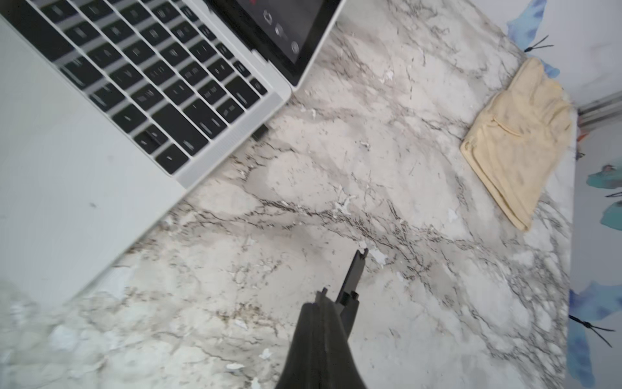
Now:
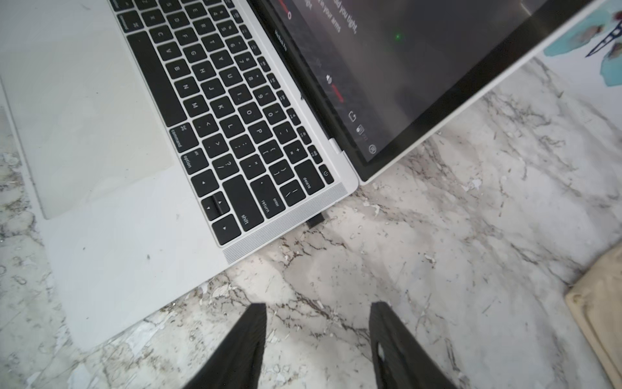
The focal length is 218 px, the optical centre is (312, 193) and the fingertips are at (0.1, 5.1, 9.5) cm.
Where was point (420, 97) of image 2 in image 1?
out of view
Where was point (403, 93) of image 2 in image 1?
out of view
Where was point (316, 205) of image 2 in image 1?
[257, 118]
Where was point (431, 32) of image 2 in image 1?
out of view
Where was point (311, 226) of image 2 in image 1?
[257, 139]
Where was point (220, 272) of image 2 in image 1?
[179, 202]
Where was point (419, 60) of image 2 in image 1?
out of view
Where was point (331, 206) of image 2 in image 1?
[271, 116]
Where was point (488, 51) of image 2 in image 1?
out of view
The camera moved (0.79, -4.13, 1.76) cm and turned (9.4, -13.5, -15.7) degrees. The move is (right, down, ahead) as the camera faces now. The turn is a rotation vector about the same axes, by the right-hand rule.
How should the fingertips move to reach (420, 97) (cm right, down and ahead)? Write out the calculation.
Same point in image 1: out of view, so can't triangulate
Estimated depth ≈ 12.6 cm
Right of the camera ≈ 6.3 cm
Down from the camera ≈ -5.2 cm
From the fingertips = (right, down, depth) − fingertips = (6.3, -5.2, 12.6) − (0.1, 5.1, 9.5) = (6.2, -10.3, 3.1) cm
Would closing now pinch that exact spot? no
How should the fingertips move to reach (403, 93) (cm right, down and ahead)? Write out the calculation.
Same point in image 1: out of view, so can't triangulate
Estimated depth ≈ 13.3 cm
Right of the camera ≈ 5.6 cm
Down from the camera ≈ -5.7 cm
From the fingertips = (right, down, depth) − fingertips = (5.6, -5.7, 13.3) − (0.1, 5.1, 9.5) = (5.5, -10.8, 3.8) cm
Would closing now pinch that exact spot? no
